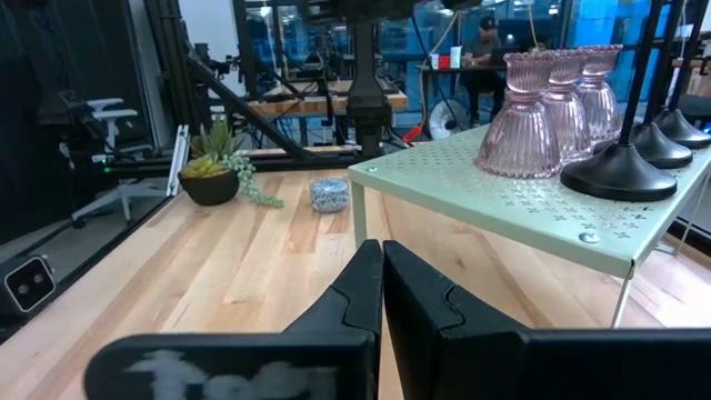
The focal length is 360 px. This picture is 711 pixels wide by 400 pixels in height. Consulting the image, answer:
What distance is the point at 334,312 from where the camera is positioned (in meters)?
0.065

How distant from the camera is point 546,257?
42.1cm

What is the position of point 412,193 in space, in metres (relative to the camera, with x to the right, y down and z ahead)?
(0.043, -0.005, 0.274)

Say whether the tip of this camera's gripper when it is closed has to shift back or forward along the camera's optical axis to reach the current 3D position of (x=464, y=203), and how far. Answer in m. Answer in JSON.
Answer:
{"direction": "forward", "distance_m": 0.135}

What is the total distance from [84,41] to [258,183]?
3204mm

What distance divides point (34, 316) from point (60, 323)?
38 millimetres

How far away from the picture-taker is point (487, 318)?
6.3cm

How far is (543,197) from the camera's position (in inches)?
9.68

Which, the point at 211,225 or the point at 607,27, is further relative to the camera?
the point at 607,27

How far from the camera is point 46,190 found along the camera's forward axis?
2753 mm

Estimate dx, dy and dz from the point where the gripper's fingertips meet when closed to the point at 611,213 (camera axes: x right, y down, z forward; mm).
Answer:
(142, -11, 104)

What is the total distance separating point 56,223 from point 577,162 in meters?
3.576

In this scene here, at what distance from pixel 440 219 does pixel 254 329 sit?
298 millimetres

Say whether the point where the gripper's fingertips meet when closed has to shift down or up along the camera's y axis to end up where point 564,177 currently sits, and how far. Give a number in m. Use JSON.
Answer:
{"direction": "up", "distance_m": 0.035}

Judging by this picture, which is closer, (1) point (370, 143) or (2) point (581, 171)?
(2) point (581, 171)

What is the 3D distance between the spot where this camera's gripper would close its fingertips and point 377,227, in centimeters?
40.2

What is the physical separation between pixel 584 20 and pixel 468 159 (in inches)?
178.68

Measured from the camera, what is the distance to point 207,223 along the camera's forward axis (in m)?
0.550

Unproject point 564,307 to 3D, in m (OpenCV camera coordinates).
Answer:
(0.198, 0.101, 0.341)

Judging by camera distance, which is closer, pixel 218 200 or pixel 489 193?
pixel 489 193

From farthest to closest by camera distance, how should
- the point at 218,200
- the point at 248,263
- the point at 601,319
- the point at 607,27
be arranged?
the point at 607,27 > the point at 218,200 > the point at 248,263 > the point at 601,319

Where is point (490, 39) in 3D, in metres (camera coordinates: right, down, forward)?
(1.239, -1.473, 3.303)

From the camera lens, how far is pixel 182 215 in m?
0.581

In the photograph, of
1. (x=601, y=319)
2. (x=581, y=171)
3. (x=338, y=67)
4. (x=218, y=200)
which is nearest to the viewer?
(x=581, y=171)

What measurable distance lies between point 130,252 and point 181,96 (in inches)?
13.97

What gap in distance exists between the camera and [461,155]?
13.68 inches

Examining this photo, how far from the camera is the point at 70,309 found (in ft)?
1.233
